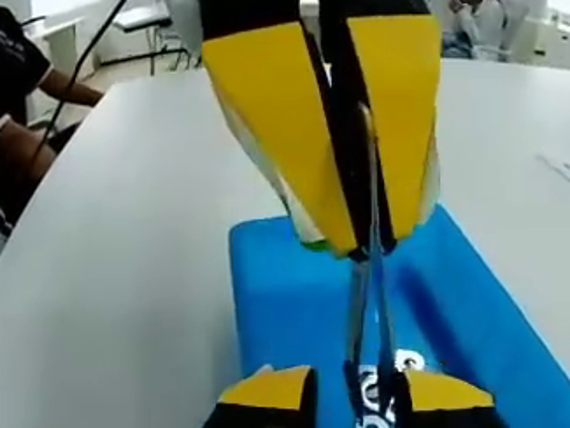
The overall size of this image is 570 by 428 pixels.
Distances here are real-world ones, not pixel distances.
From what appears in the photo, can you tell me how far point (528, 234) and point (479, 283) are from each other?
13.5cm

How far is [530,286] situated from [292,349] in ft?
0.543

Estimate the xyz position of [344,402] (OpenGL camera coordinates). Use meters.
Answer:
(0.026, -0.093, -0.164)

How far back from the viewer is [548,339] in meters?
0.174

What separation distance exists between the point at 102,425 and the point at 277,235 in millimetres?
146

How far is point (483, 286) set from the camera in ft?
0.531

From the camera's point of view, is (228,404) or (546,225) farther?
(546,225)

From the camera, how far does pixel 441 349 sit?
0.181 m

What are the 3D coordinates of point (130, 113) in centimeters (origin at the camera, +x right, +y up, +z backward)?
(-23.4, 14.4, -50.2)

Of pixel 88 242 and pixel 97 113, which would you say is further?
pixel 97 113

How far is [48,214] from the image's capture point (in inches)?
12.12

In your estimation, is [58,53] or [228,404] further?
[58,53]

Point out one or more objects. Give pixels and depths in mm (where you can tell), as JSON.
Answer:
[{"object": "tweezers", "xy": [360, 304]}, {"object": "container", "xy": [514, 374], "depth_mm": 136}]

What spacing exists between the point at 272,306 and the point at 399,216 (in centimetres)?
16.0

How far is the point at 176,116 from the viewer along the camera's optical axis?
47.2cm

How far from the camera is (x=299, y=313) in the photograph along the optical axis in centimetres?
21.2

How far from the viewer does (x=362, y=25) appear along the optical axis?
7.1 cm

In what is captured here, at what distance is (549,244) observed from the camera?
0.786 ft
